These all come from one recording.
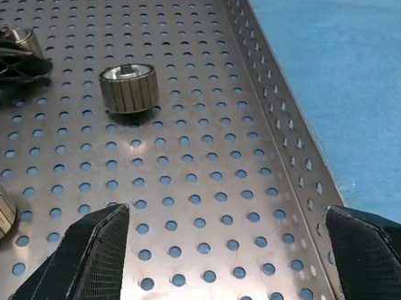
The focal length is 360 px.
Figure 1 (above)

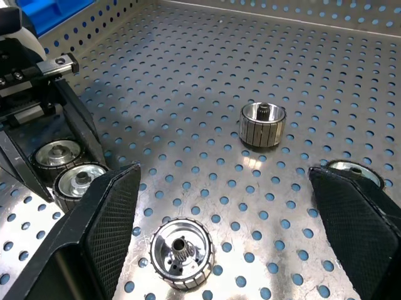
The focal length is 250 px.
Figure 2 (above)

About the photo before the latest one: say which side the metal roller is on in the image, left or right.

left

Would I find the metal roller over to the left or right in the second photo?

right

